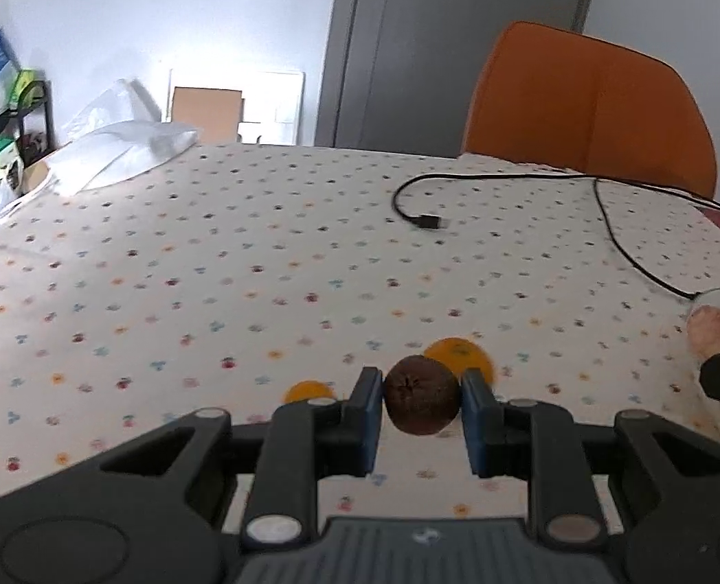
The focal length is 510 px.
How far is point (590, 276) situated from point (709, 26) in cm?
111.0

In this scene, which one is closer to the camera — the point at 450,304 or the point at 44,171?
the point at 450,304

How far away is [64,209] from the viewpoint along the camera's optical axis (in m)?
0.353

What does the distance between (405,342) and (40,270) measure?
9.56 inches

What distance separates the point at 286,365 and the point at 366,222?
0.169 metres

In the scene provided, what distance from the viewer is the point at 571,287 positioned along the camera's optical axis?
353mm

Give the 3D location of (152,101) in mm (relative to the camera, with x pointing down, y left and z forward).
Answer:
(-622, 719, 1544)

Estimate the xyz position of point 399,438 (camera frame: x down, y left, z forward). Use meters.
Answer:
(0.069, -0.017, 0.232)

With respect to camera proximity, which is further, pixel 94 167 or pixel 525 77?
pixel 525 77

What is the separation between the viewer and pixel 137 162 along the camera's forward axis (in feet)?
1.323

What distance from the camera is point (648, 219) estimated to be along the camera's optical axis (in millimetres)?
484

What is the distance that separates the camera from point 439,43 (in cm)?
154.4

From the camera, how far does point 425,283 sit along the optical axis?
1.109ft

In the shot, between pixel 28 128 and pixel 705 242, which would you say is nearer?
pixel 705 242

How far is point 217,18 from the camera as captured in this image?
143.5 centimetres

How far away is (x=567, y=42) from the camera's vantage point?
698 millimetres

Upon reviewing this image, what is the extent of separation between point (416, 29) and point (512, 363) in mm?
1524

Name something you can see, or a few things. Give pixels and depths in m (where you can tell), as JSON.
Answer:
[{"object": "white bag", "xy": [115, 154], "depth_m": 0.384}, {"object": "smaller orange fruit", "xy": [308, 391]}, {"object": "small brown round fruit", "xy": [421, 394], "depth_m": 0.133}, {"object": "black cable", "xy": [610, 226]}, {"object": "orange chair", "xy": [589, 110], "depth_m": 0.732}]
